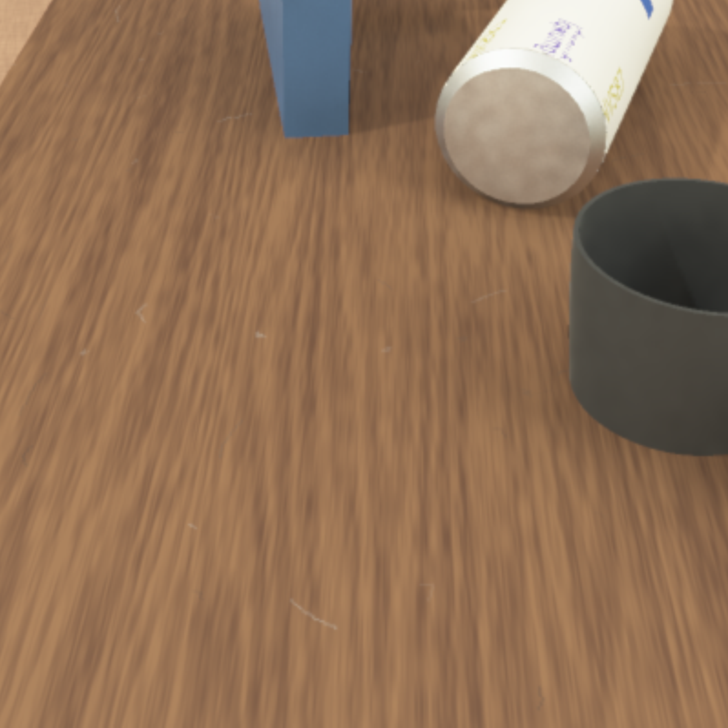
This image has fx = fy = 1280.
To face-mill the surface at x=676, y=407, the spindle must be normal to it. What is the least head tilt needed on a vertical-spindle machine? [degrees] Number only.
84

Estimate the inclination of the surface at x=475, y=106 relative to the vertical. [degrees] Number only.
0

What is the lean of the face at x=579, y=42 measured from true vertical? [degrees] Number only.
63

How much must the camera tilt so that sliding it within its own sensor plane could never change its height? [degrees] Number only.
53

